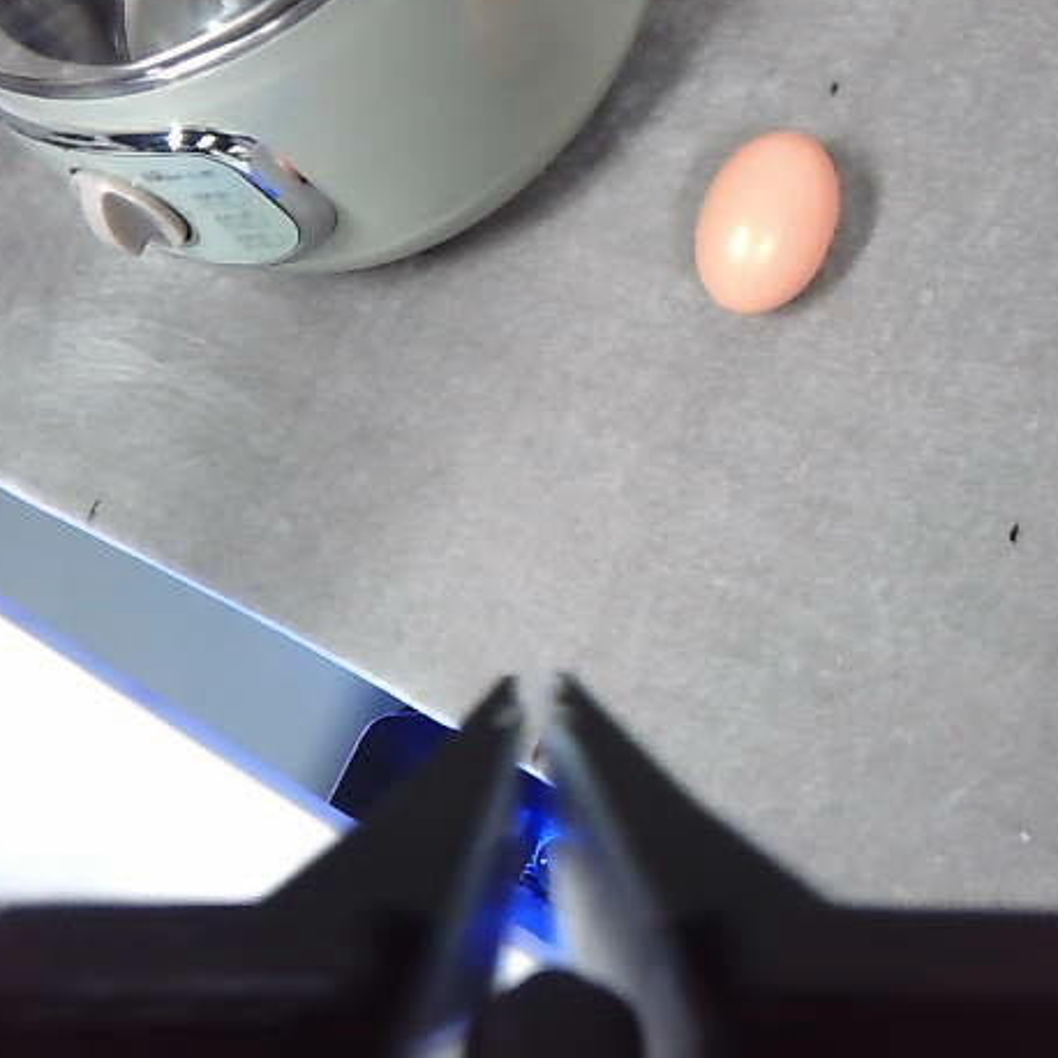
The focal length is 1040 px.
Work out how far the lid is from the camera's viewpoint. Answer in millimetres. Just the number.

365

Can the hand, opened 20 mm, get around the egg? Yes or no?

no

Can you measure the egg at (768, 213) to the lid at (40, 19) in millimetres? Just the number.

261

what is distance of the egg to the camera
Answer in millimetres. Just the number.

322

